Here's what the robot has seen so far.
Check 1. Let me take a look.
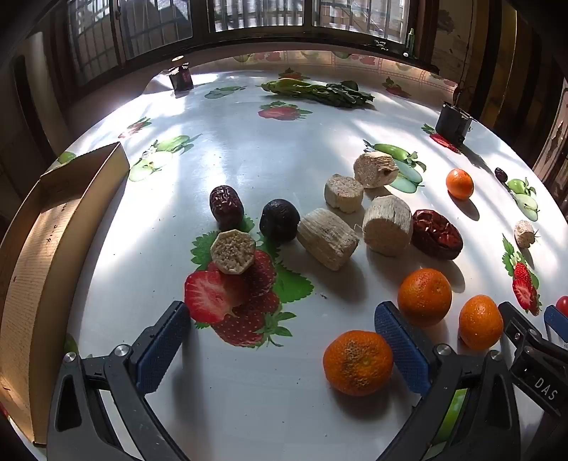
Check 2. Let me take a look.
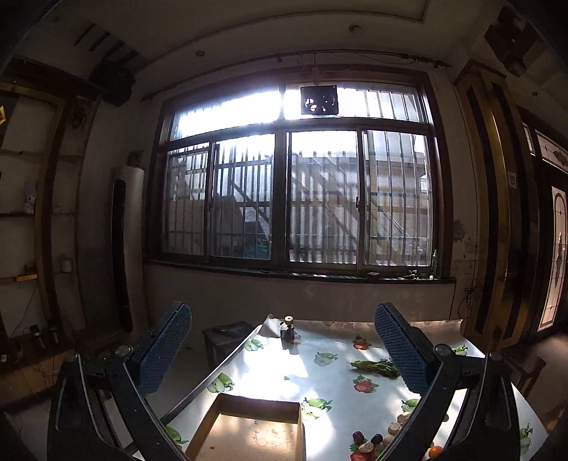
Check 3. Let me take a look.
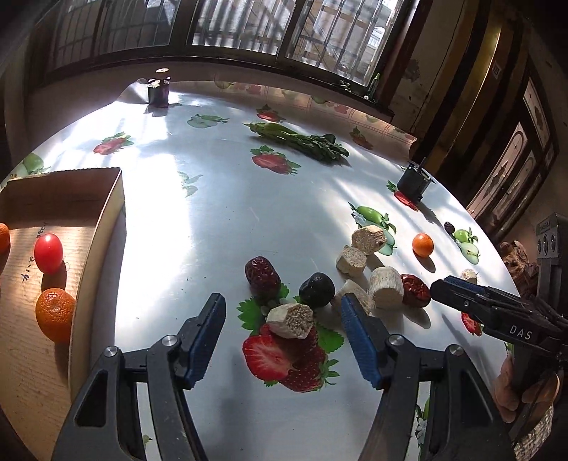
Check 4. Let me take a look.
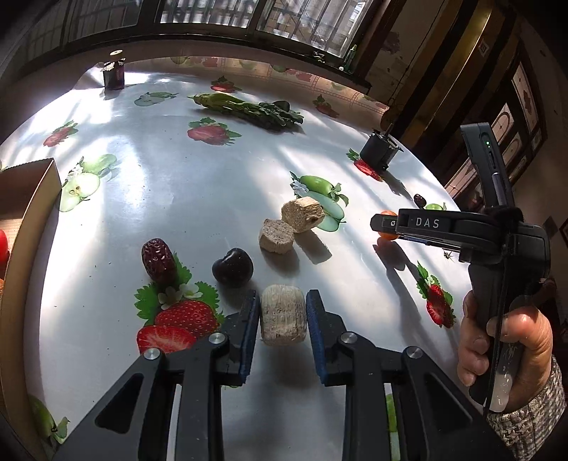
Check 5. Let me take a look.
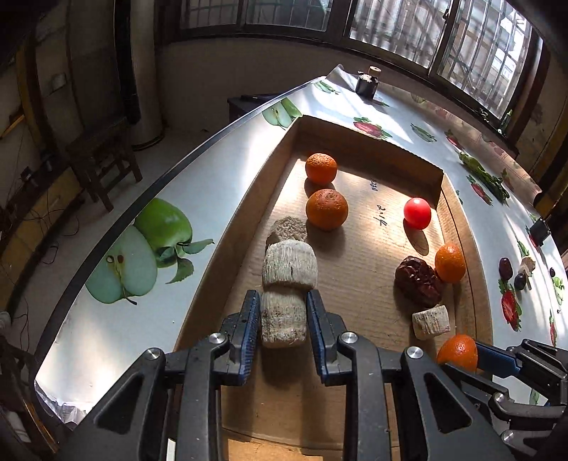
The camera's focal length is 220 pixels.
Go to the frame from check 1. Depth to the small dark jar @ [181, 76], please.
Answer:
Approx. 40.4 cm
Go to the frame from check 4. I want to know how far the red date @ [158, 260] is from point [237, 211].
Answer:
Approx. 8.8 cm
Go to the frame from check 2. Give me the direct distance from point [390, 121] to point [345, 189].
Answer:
Approx. 70.6 cm
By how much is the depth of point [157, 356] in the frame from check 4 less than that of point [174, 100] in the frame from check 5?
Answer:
129.6 cm
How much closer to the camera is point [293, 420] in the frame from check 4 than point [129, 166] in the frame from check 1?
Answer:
9.9 cm
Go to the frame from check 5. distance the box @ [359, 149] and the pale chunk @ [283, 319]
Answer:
Approx. 21.6 cm
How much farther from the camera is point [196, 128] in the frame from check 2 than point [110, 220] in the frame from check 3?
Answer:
171.7 cm
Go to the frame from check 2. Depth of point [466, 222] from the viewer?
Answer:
Approx. 120.3 cm
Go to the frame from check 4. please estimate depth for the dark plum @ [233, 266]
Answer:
Approx. 13.4 cm
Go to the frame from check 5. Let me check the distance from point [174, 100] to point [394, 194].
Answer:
Approx. 187.8 cm
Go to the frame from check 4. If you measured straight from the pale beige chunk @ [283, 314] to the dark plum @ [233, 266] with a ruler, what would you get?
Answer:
Approx. 4.6 cm
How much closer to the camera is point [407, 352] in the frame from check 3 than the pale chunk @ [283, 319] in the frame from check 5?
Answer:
4.3 cm
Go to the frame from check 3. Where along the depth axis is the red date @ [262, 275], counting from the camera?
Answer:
Approx. 14.9 cm
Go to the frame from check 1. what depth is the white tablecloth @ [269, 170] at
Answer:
Approx. 18.4 cm
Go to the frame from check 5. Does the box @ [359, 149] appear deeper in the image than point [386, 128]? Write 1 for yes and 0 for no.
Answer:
0
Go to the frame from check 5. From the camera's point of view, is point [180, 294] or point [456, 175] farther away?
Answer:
Point [456, 175]
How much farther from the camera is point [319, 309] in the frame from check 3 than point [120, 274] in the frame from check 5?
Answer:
4.9 cm
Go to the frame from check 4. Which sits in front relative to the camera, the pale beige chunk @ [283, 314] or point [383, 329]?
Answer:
The pale beige chunk @ [283, 314]
